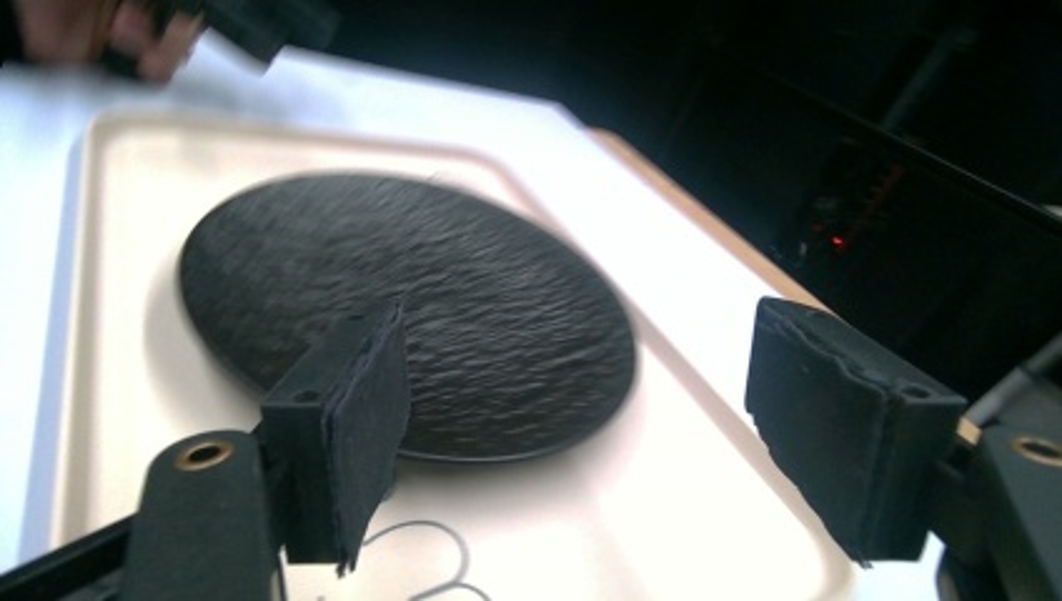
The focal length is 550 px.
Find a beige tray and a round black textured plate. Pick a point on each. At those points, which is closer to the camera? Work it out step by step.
Beige tray: at (657, 514), depth ≈ 22.2 cm
Round black textured plate: at (321, 244), depth ≈ 27.2 cm
Comparison: 22.2 < 27.2
Closer to the camera: beige tray
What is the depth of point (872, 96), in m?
1.349
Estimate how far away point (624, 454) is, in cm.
24.3
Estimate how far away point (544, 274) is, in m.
0.309
